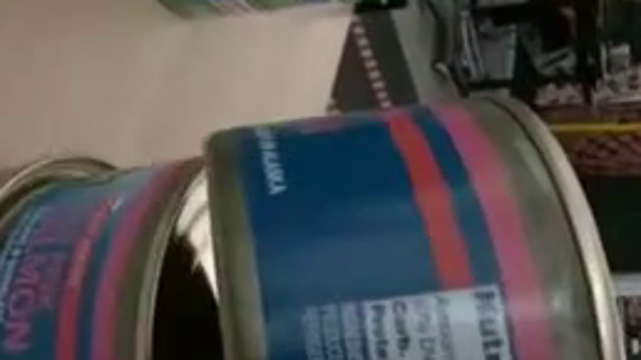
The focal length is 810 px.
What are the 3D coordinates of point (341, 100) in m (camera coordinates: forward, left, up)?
(3.126, -0.089, 0.294)

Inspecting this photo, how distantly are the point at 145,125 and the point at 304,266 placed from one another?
7.93 inches

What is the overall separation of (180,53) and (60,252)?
172 mm

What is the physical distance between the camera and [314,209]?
9.9 centimetres

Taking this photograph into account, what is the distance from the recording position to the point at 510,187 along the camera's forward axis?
0.100 m

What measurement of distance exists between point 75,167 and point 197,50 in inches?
5.69

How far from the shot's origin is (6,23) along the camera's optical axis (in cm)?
23.0

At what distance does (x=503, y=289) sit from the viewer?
0.093 meters

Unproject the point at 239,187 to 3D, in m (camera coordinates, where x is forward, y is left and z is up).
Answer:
(0.103, 0.010, -0.001)

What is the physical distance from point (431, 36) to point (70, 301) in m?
4.230

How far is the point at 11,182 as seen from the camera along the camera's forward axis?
167 millimetres

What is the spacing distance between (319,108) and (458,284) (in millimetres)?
344

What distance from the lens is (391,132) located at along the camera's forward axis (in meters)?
0.110

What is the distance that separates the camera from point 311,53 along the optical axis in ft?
1.412

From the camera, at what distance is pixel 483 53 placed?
15.665 feet

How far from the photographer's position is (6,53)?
22.9cm

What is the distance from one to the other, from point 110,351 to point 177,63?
186mm

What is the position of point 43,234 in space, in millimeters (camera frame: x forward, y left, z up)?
(153, 51, -11)

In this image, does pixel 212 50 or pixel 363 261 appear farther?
pixel 212 50
